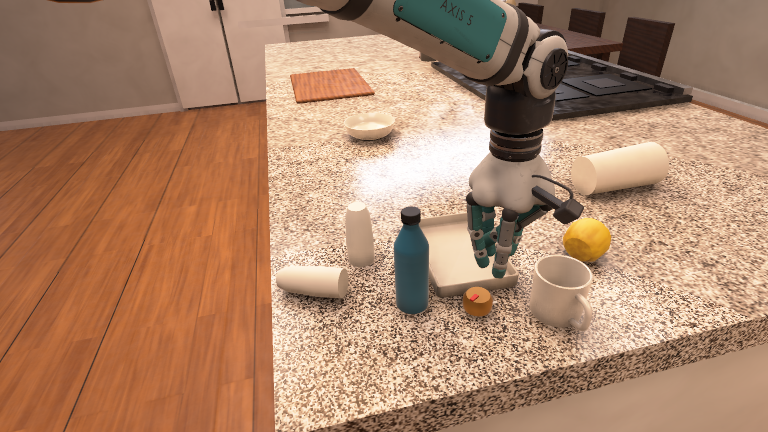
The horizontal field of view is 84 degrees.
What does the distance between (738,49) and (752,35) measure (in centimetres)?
15.9

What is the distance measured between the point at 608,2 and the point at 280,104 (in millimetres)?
5481

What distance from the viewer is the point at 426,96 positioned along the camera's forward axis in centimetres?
190.5

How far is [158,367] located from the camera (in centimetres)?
185.0

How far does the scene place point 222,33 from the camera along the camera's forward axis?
468.5 centimetres

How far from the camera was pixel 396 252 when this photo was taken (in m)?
0.707

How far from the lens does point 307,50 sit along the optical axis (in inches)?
117.17

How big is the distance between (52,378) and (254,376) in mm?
878

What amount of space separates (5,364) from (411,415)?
2.183m

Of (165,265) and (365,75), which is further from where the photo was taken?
(165,265)

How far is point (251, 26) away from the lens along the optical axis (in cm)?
471.8

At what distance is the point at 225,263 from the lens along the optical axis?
8.090 feet

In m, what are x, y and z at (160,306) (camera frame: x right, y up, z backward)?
(-1.142, -0.462, -2.181)

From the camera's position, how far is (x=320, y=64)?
101.22 inches

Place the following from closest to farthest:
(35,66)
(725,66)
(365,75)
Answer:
(365,75) < (725,66) < (35,66)

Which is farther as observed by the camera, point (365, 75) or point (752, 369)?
point (365, 75)

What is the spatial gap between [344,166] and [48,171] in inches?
145.56

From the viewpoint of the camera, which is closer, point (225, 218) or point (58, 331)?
point (58, 331)

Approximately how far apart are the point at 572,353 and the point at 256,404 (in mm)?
1381

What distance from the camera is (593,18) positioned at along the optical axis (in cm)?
404.3

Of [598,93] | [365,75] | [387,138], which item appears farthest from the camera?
[365,75]

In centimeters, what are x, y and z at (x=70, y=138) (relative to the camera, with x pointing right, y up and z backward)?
(-324.6, 80.2, -441.8)

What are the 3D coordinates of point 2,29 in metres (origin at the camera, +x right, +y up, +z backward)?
(-3.832, 1.873, -4.286)
